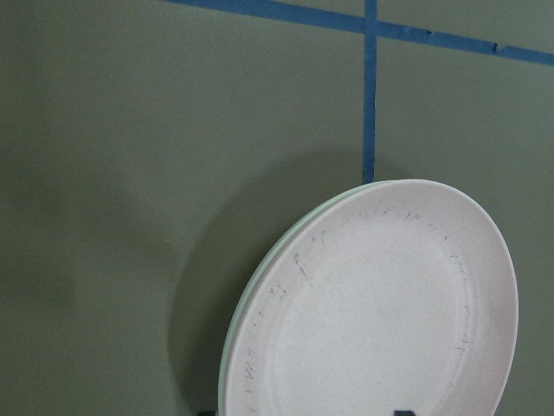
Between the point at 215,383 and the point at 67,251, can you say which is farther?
the point at 215,383

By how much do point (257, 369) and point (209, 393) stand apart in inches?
1.54

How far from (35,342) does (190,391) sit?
86mm

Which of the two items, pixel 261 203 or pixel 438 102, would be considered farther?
pixel 438 102

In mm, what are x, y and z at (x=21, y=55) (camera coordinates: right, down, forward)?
(-115, -69, 179)

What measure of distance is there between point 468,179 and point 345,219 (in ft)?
0.466

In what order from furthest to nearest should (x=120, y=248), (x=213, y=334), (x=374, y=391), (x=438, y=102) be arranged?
(x=438, y=102) → (x=374, y=391) → (x=213, y=334) → (x=120, y=248)

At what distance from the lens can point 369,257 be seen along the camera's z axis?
25.2cm

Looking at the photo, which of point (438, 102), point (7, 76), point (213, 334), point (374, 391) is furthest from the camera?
point (438, 102)

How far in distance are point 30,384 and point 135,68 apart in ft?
0.533

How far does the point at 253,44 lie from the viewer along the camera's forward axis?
22.6cm

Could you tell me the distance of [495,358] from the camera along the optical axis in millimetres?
293

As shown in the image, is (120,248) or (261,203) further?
(261,203)

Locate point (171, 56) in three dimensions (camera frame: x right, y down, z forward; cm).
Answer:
(-5.4, -7.9, 20.8)

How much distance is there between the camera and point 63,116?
189mm

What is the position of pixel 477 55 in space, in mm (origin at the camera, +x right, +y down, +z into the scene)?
(151, -117, 304)

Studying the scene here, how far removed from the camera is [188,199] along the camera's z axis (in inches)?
8.64

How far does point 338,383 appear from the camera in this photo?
25.1 cm

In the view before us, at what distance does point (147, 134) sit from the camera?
0.207 meters

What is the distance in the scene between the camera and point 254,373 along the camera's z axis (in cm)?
21.9

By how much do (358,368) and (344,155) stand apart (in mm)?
137

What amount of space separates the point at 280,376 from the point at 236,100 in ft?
0.523

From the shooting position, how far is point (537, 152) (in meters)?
0.350
